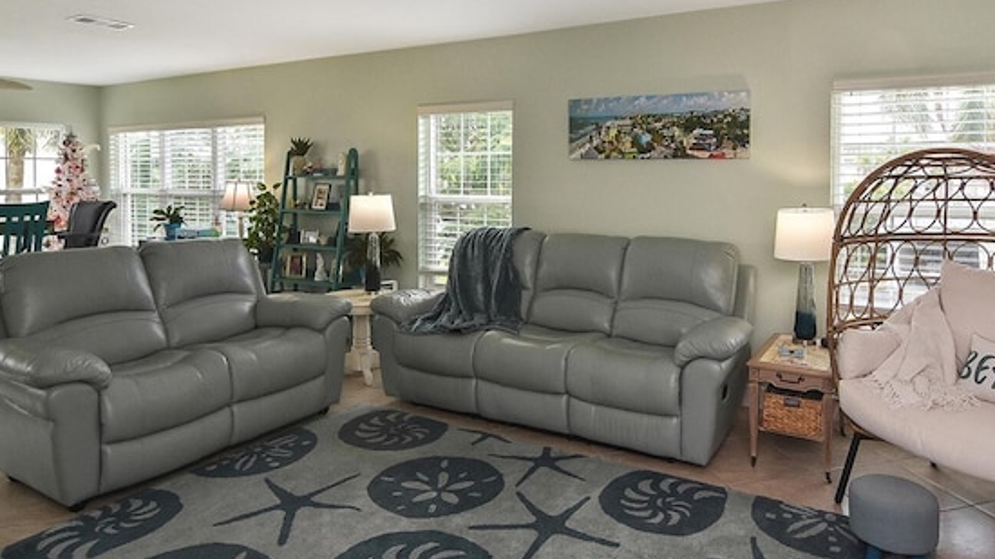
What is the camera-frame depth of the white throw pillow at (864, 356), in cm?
309.2
